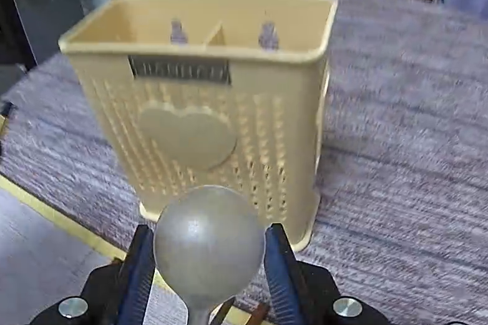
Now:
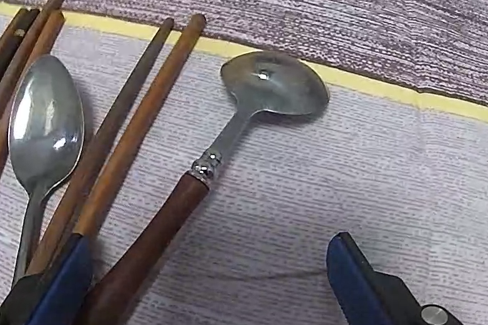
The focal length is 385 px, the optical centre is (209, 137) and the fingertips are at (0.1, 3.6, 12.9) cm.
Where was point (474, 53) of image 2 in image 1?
out of view
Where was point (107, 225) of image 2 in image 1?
out of view
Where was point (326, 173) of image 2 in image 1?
out of view
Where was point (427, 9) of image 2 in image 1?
[463, 271]
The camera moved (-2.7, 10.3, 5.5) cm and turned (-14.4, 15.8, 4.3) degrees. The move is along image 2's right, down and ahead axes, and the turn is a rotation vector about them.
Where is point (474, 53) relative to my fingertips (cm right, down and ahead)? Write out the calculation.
Match in image 1: out of view, so can't triangulate
Depth: about 18.5 cm
Right of the camera: about 15.7 cm
Down from the camera: about -5.0 cm
Offset = (right, down, depth) - fingertips = (15.7, -5.0, 18.5) - (0.1, 3.6, 12.9) = (15.6, -8.6, 5.6) cm
If I closed now, would that point be between the fingertips? no
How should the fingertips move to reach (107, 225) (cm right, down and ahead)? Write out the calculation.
Match in image 1: out of view, so can't triangulate
Depth: about 13.0 cm
Right of the camera: about -3.6 cm
Down from the camera: about 3.1 cm
Offset = (right, down, depth) - fingertips = (-3.6, 3.1, 13.0) - (0.1, 3.6, 12.9) = (-3.7, -0.5, 0.1) cm
If I closed now, would that point be between the fingertips? maybe
